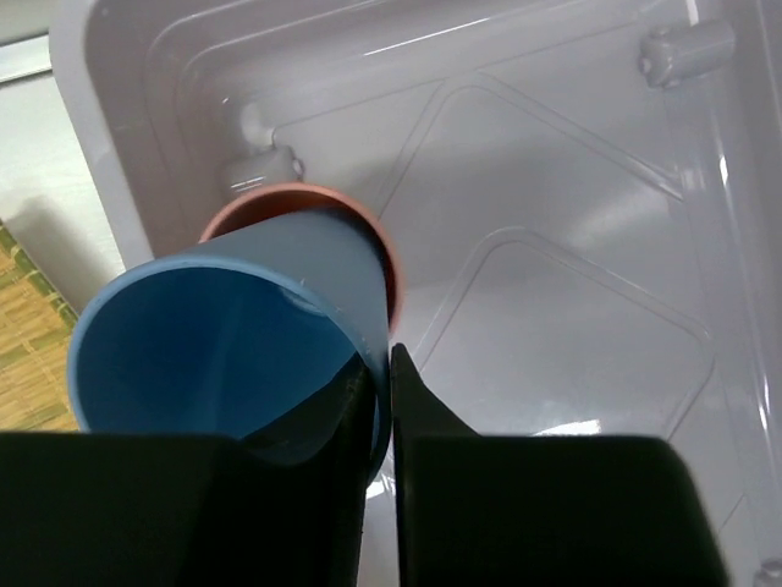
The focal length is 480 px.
If this photo were flipped horizontally, which side would the blue cup located at x=221, y=333 be on, right or left?
Right.
Scanning sideways across the image, starting from which edge, left or right, would the blue cup located at x=221, y=333 turn up later?
Right.
